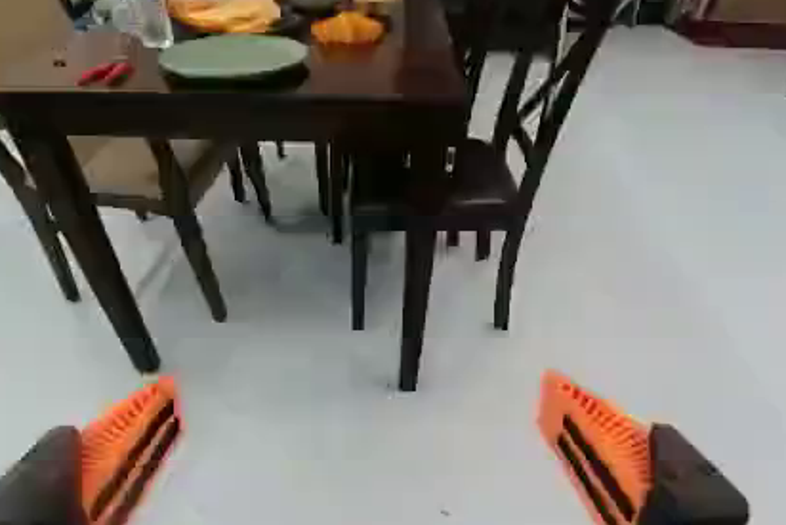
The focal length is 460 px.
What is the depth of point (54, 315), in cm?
124.1
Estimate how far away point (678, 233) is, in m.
1.589
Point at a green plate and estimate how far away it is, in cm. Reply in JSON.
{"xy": [220, 56], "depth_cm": 76.9}
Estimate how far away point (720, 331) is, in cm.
123.3
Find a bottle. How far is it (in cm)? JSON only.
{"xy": [144, 14], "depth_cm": 81.5}
